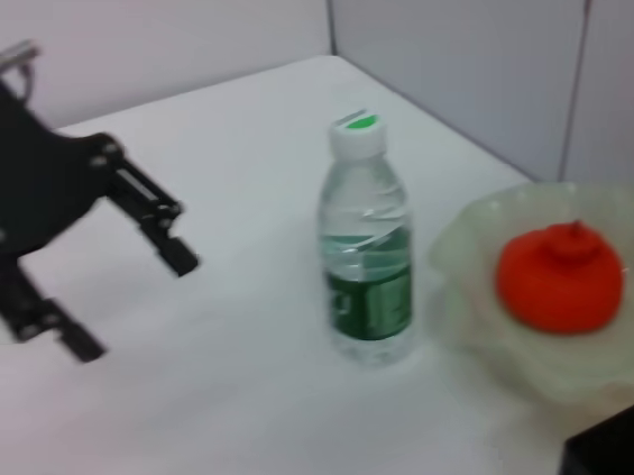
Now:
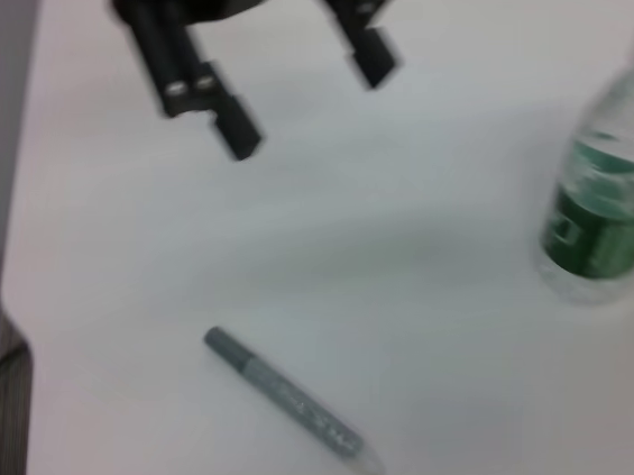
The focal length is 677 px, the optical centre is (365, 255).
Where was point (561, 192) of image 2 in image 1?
[328, 271]
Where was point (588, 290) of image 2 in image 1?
[379, 350]
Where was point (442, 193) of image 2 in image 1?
[246, 307]
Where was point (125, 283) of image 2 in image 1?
out of view
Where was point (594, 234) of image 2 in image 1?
[362, 300]
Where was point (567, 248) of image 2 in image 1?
[347, 318]
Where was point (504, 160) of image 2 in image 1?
[295, 267]
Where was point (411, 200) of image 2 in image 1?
[219, 319]
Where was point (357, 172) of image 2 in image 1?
[165, 308]
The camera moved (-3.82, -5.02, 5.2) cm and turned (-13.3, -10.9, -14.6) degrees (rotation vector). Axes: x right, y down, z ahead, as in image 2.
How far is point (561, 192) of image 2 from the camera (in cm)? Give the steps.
In image 1: (328, 271)
Lens distortion: small
Corrected for the turn = (328, 271) rotated by (13.3, 10.9, 14.6) degrees = (475, 119)
Parallax in x = 475 - 561 = -86 px
Pixels from centre = 475 - 365 = 110 px
Depth = (focal length * move right - pixels from centre * move ahead) / parallax = (677 * (-3.82) - 110 * 5.2) / (-86) = (-2586.14 - 572) / (-86) = -3158.14 / (-86) = 36.7 cm
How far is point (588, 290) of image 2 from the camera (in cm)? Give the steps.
In image 1: (379, 350)
Lens distortion: small
Corrected for the turn = (379, 350) rotated by (13.3, 10.9, 14.6) degrees = (504, 211)
Parallax in x = 504 - 588 = -84 px
Pixels from centre = 504 - 365 = 139 px
Depth = (focal length * move right - pixels from centre * move ahead) / parallax = (677 * (-3.82) - 139 * 5.2) / (-84) = (-2586.14 - 722.8) / (-84) = -3308.94 / (-84) = 39.4 cm
